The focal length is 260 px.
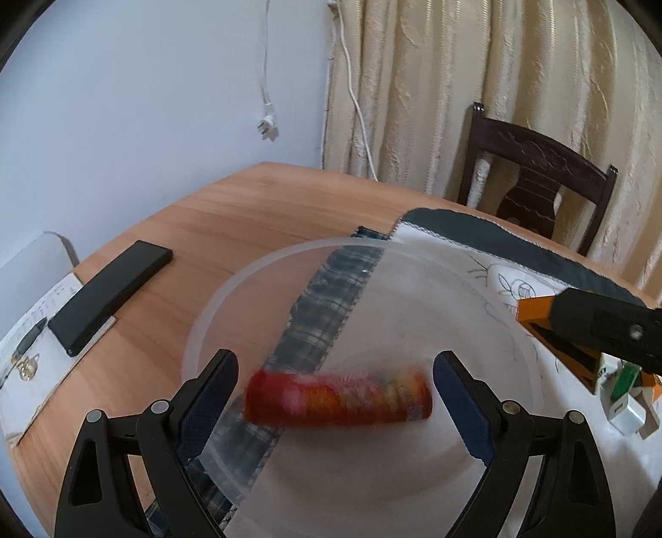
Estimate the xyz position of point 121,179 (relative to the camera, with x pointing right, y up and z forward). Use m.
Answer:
(-0.322, 0.142, 0.291)

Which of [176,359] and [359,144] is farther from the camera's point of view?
[359,144]

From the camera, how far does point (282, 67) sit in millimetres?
487

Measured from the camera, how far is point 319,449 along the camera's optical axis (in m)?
0.118

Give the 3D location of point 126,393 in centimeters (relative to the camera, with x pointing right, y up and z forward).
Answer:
(-14.4, -8.5, 12.5)

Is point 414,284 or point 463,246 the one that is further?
point 463,246

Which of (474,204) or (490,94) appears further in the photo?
(474,204)

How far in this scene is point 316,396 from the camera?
11.9 cm

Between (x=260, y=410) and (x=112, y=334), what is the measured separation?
16.1 cm

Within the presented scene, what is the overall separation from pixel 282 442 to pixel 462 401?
3.81 inches

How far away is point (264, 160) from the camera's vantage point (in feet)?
1.908

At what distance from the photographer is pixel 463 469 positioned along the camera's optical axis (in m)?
0.104

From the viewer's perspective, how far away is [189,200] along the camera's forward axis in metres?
0.383

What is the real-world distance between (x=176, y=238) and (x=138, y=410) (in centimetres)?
22.2

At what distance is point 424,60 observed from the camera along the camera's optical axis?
459 mm

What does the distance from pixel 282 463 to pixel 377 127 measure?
2.463ft

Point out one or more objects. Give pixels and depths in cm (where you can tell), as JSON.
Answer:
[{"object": "red snack tube", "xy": [338, 399], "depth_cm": 11.9}, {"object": "pen", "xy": [30, 343]}, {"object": "dark chair", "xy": [539, 189], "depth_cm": 44.7}, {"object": "clear plastic bowl", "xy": [291, 255]}, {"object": "black phone", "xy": [112, 296], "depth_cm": 18.3}]

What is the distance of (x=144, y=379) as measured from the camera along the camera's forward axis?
0.138 meters
